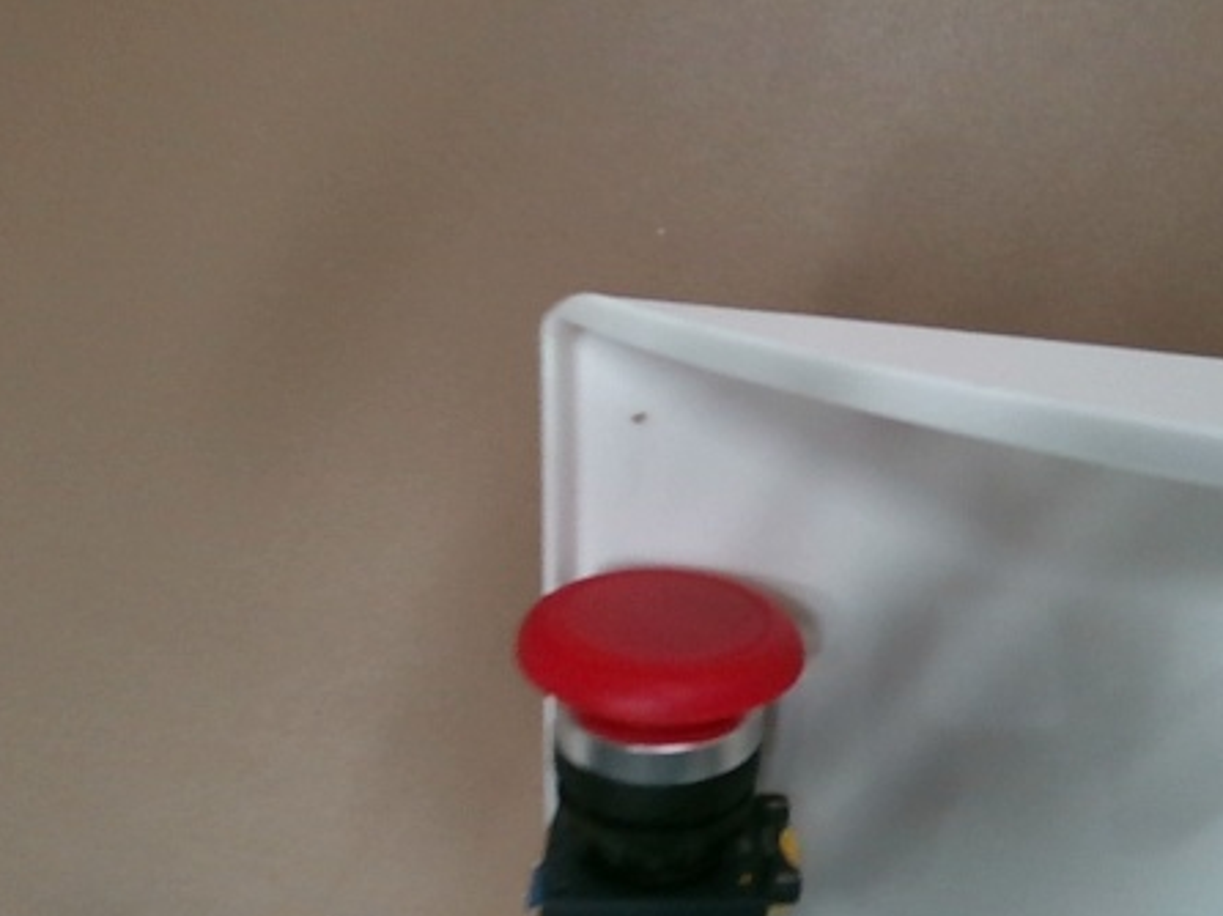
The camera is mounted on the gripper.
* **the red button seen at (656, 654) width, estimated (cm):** 4.5
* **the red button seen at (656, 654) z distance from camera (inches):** 6.5
